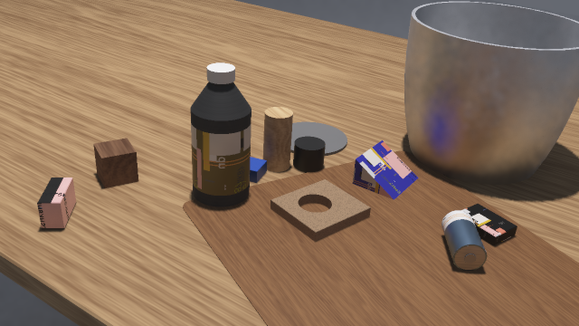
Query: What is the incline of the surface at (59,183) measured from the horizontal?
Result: 0°
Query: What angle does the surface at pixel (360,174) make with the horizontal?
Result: 90°
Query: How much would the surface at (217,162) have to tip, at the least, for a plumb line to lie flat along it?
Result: 0°
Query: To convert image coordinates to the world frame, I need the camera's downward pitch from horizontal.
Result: 28°
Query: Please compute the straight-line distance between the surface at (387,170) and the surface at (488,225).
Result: 5.6 inches
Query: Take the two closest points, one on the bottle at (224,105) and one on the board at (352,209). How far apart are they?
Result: 1.3 inches
